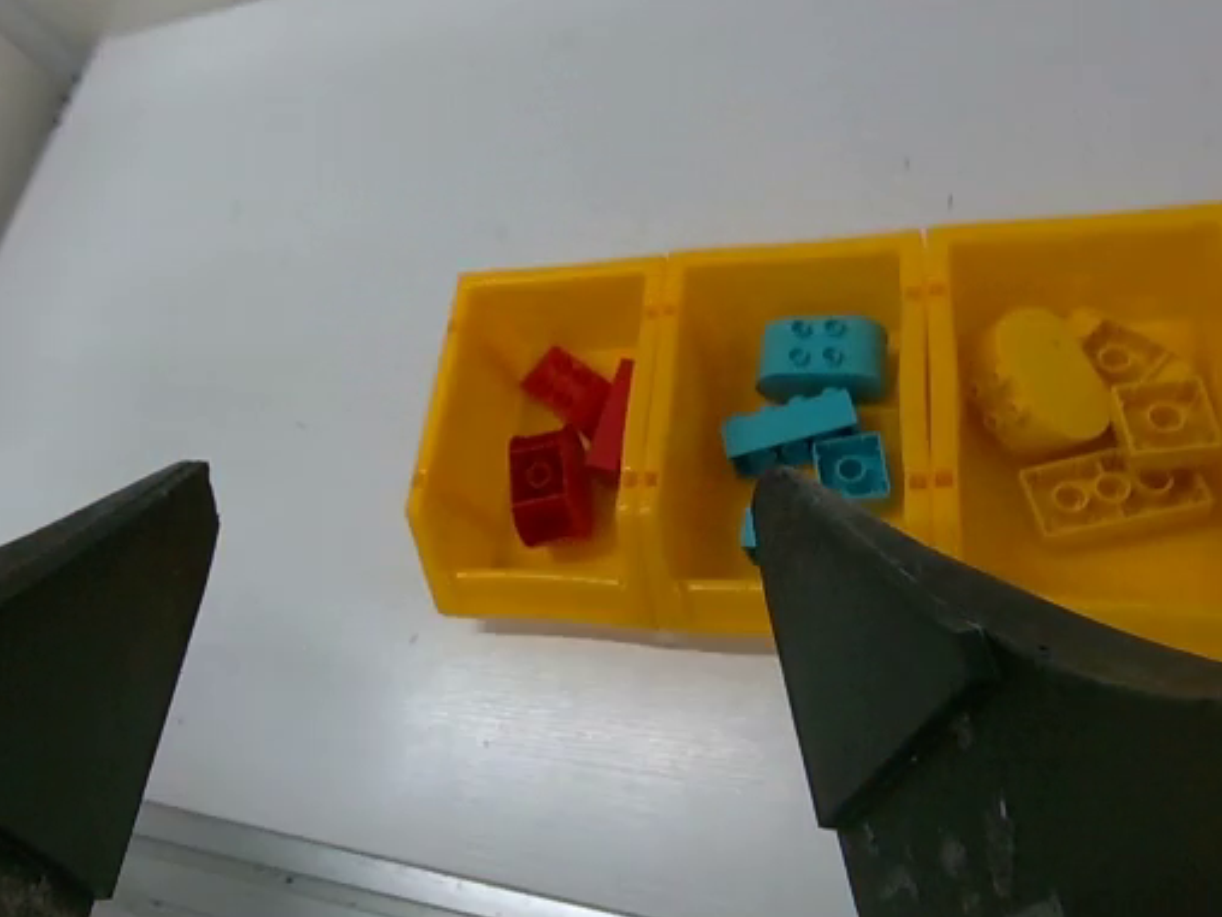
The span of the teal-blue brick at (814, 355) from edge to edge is 34 mm.
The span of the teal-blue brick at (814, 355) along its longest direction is 59 mm.
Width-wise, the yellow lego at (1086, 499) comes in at 36 mm.
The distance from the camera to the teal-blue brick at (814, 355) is 457 mm.
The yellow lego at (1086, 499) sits 394 mm from the camera.
